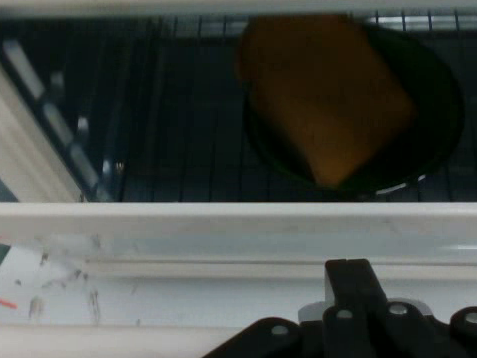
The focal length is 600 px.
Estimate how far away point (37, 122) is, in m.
0.337
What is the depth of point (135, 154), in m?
0.513
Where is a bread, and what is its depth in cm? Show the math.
Location: (330, 95)
Edge pixels: (270, 124), (368, 42)
Size in pixels = sqrt((368 - 270)**2 + (124 - 42)**2) = 128 px
Real size ~ 10.3 cm
Distance = focal length * real size / size in pixels = 600 * 10.3 / 128 = 48.3 cm
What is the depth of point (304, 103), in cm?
44.7
